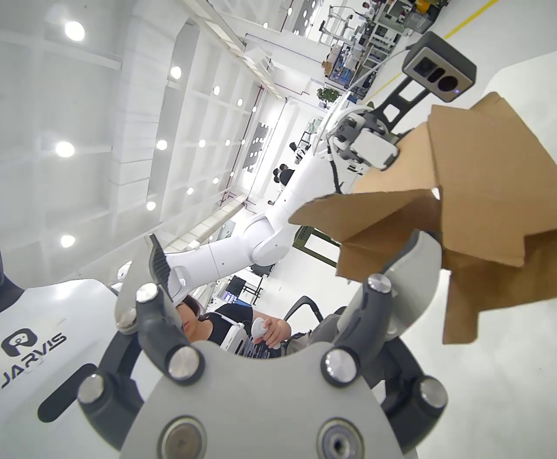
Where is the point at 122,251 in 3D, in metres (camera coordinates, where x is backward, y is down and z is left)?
(-4.750, 0.742, 3.569)

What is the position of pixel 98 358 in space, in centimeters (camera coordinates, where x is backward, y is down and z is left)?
(-24.1, 17.5, 22.1)

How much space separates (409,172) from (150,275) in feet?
0.527

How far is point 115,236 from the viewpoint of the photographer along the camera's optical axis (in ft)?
14.741

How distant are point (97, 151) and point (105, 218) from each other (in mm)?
1390

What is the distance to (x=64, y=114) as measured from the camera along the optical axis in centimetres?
299.3

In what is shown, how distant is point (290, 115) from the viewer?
618.3cm

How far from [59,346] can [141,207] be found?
17.727 ft

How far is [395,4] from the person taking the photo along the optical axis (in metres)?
2.388

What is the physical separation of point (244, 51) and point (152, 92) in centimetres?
232.5

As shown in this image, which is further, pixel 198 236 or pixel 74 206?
pixel 198 236

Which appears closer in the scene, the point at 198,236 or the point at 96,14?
the point at 96,14

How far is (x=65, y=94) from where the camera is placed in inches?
114.05

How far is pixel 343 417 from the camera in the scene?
45 mm

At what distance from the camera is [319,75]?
425.2cm

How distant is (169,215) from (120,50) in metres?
3.658

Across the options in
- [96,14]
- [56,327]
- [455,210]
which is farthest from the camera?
[96,14]

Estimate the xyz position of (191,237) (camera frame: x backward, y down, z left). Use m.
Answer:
(-6.333, 0.509, 2.544)

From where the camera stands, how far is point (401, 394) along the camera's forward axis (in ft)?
0.206

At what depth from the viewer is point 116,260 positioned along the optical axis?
469.1cm

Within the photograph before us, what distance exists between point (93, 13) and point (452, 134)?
4.977 metres

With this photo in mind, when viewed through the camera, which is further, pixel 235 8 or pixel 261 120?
pixel 261 120

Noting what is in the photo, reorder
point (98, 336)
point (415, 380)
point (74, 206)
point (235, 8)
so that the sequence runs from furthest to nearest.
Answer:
point (235, 8), point (74, 206), point (98, 336), point (415, 380)
